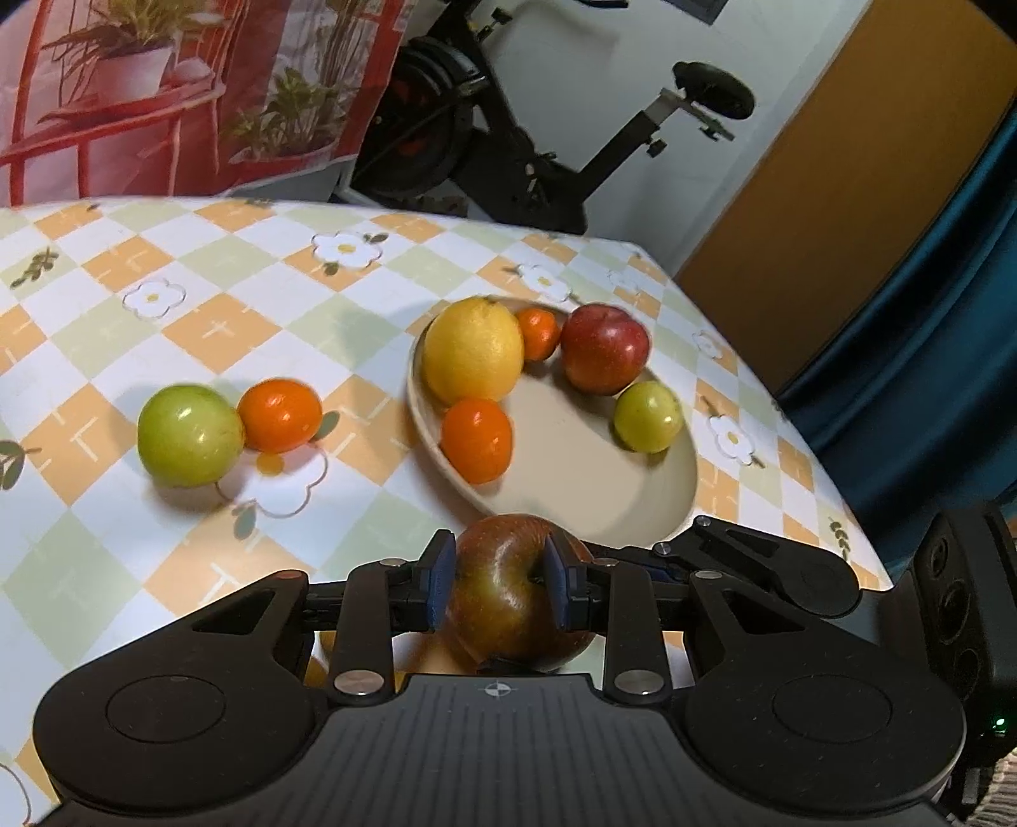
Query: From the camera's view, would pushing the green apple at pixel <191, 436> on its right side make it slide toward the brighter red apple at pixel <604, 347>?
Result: no
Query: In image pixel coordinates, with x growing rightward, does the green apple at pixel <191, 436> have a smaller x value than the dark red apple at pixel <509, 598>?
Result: yes
